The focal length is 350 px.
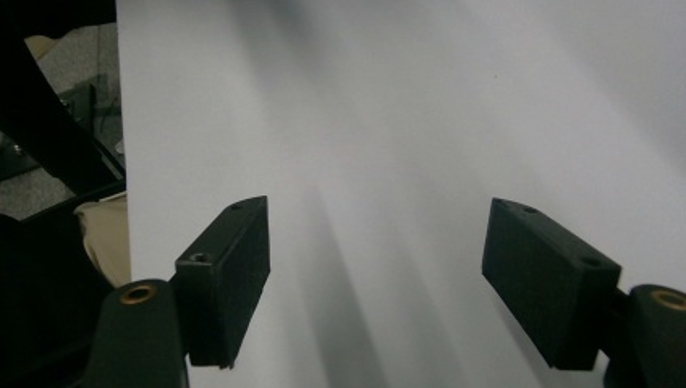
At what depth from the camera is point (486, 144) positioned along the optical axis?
160mm

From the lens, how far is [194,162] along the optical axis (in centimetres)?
17.5

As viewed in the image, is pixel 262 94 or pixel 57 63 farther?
pixel 57 63

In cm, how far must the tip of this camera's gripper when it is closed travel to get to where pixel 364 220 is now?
3.8

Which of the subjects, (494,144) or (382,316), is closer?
(382,316)

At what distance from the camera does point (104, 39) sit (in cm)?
136.9

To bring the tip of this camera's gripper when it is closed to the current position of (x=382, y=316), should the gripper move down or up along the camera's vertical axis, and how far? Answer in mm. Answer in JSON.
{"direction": "down", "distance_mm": 39}

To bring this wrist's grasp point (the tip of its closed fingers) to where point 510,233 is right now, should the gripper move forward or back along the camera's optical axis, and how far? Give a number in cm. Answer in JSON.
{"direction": "back", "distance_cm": 3.1}

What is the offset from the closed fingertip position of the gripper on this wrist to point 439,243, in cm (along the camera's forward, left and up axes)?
(2.8, -3.0, -1.3)

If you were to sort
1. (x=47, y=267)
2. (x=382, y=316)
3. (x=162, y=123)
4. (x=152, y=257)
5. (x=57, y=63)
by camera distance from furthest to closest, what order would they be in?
(x=57, y=63), (x=47, y=267), (x=162, y=123), (x=152, y=257), (x=382, y=316)

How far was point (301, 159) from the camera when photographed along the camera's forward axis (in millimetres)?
169

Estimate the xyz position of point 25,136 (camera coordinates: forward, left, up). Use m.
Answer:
(0.370, 0.336, 0.061)

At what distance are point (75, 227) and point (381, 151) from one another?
10.83 inches

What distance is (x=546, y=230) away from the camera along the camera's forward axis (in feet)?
0.251

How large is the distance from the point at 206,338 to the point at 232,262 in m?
0.015

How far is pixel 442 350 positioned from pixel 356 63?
149 millimetres

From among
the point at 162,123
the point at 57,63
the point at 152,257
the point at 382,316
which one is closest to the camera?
the point at 382,316

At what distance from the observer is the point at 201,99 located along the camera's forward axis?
0.643 ft

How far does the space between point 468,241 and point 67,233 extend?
308 mm

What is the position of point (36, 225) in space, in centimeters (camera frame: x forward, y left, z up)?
(29.0, 25.5, -2.6)

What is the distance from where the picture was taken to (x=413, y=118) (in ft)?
0.564

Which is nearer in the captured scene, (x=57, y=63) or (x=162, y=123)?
(x=162, y=123)

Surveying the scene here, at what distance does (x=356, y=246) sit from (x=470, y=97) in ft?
0.310

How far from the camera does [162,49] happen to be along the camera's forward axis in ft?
0.723

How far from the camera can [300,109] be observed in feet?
0.604

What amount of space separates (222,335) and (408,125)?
131mm

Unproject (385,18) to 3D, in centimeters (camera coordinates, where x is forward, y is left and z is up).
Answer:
(20.9, -2.6, 10.5)
